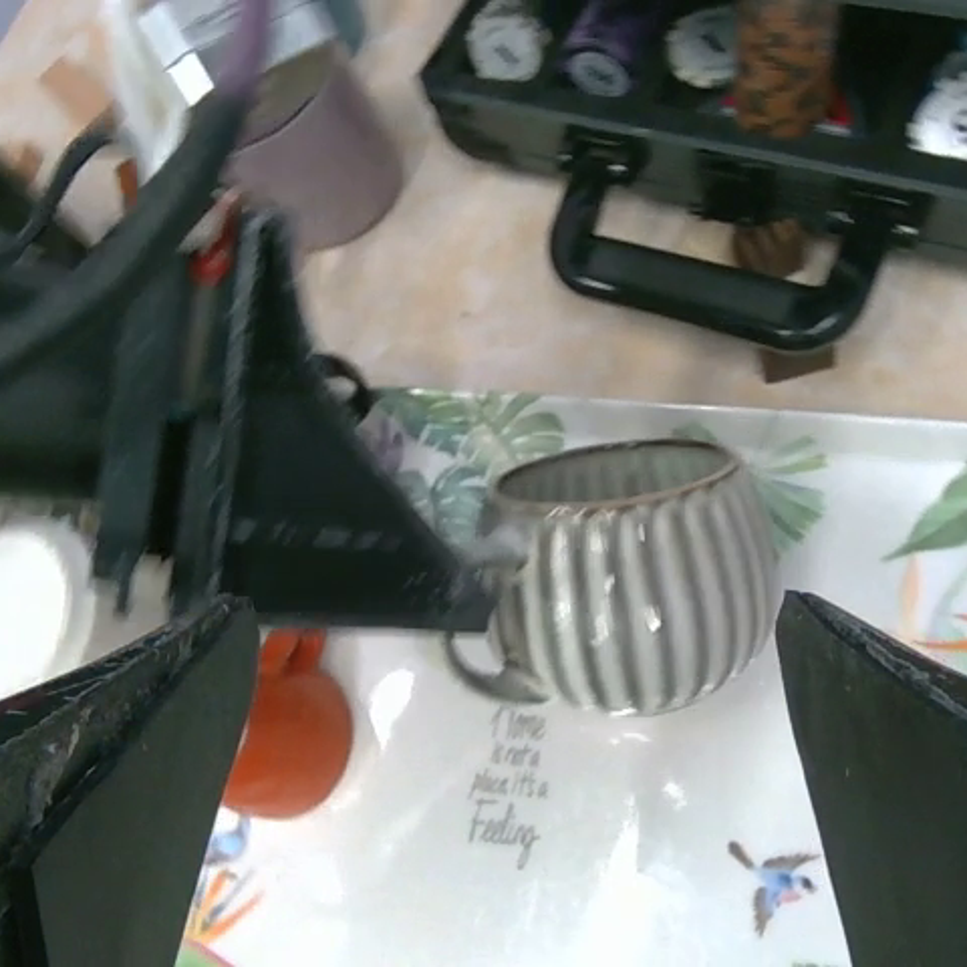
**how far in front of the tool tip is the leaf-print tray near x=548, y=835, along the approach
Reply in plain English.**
About 3.3 centimetres.

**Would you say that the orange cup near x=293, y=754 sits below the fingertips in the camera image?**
Yes.

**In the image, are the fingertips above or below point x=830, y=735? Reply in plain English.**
In the image, the fingertips are above point x=830, y=735.

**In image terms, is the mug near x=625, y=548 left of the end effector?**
no

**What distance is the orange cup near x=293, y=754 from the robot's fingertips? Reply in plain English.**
I estimate 22.7 centimetres.

